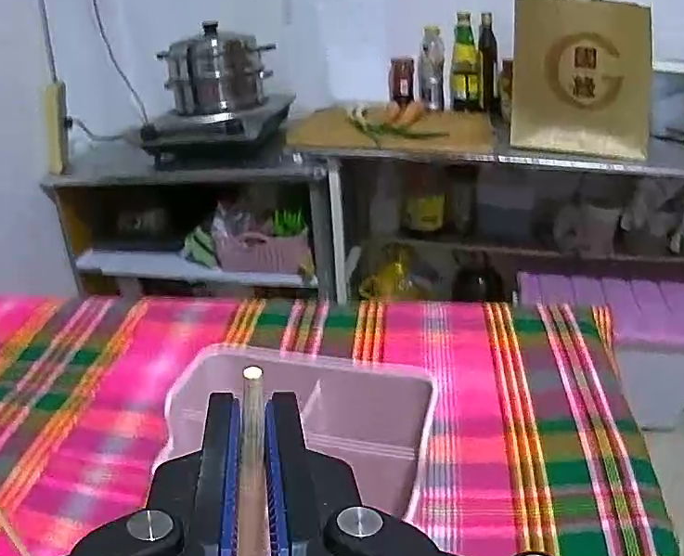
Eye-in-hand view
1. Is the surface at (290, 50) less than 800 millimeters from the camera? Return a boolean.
False
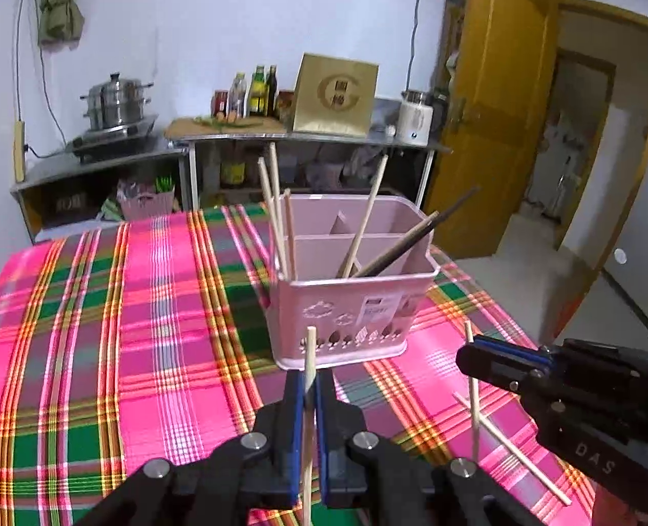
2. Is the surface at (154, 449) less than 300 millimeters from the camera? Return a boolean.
True
